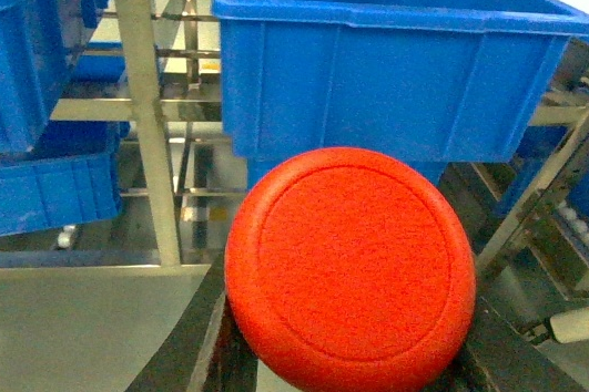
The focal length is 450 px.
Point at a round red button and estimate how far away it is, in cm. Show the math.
Pixel: (351, 269)
Edge pixels: (224, 269), (474, 269)
Span in the image = 474 - 224 = 250 px
Actual span ≈ 3.8 cm
Distance from the camera = focal length * actual span / span in the image = 450 * 3.8 / 250 = 6.8 cm
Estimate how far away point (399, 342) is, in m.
0.062
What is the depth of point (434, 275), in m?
0.067
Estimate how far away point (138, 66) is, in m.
0.550
